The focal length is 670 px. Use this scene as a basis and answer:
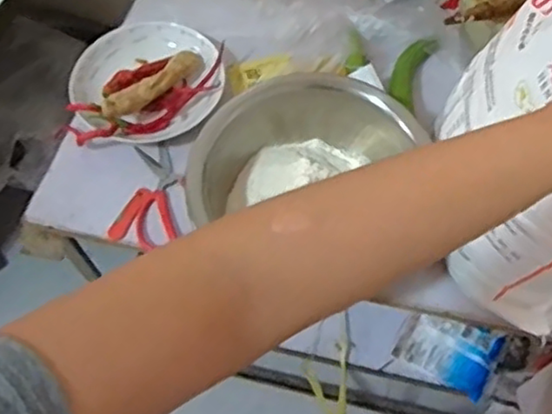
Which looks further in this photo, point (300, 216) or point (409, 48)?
point (409, 48)

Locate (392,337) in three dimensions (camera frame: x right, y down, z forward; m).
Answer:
(0.205, 0.223, 1.169)

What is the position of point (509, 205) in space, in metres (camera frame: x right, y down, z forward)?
(0.124, -0.001, 0.343)

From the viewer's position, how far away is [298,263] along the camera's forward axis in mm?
332

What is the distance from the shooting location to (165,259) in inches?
13.36

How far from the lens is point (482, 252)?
2.359ft

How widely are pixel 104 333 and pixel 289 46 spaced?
0.673 m

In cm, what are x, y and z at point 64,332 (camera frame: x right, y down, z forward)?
(-9.1, 5.4, 31.2)

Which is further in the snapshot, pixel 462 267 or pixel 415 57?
pixel 415 57

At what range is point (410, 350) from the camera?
1.151 metres

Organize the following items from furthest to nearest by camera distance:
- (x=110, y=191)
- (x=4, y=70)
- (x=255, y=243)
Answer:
1. (x=4, y=70)
2. (x=110, y=191)
3. (x=255, y=243)

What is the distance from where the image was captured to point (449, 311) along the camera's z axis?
0.775 meters

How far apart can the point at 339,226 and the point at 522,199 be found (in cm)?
10.0

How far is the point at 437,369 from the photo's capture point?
3.698 ft

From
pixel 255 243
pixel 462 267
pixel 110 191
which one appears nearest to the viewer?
pixel 255 243

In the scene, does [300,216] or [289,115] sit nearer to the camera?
[300,216]

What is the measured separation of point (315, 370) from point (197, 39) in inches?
30.43

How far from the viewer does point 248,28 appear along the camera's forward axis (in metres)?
0.952

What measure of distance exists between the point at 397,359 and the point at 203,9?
2.173 feet

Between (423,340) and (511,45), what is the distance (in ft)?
2.190

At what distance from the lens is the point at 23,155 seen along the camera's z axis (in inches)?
52.50

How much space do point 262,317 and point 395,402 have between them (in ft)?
4.014

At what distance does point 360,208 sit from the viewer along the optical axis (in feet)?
1.106
